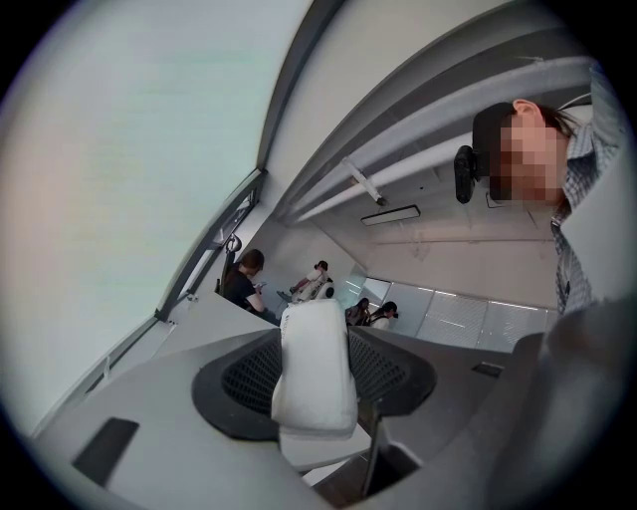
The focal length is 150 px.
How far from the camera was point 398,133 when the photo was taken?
24.99 inches

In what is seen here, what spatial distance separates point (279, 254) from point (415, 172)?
294.8cm

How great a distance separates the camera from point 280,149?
964 mm

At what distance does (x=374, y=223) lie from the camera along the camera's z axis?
9.265 ft

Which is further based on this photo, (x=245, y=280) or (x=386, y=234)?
(x=386, y=234)

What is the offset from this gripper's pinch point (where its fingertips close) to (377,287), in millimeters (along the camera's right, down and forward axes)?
(1672, 833, 3768)

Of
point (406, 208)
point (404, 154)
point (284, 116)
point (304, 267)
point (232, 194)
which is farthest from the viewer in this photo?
point (304, 267)

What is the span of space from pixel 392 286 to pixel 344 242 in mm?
1707

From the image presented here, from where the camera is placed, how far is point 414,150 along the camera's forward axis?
4.839ft

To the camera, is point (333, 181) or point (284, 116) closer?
point (284, 116)

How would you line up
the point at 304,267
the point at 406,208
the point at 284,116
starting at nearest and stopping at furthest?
the point at 284,116, the point at 406,208, the point at 304,267

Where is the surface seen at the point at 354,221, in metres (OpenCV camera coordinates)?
(1.124, -0.969, 4.225)

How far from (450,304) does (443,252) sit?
46.79 inches

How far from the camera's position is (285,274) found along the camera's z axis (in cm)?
334.7

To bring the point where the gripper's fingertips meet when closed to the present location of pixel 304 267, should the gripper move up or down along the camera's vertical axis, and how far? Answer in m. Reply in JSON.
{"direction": "down", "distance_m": 0.245}

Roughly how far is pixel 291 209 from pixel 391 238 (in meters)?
2.967

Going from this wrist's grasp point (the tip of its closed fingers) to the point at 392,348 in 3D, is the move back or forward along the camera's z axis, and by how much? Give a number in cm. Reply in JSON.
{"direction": "back", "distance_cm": 4.8}

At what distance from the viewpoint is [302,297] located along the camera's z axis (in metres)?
2.665

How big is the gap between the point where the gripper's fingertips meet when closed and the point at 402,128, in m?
0.987

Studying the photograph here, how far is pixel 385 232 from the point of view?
385.1 cm

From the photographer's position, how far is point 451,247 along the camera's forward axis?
2667mm

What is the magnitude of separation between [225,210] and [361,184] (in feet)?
3.782

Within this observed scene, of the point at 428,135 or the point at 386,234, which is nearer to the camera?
the point at 428,135

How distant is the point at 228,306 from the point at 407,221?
357.6 cm

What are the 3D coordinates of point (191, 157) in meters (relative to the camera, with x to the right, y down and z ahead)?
(-0.523, -0.409, 0.456)

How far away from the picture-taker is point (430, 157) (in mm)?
647

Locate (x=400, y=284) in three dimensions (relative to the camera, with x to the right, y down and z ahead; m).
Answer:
(2.061, 0.719, 3.348)
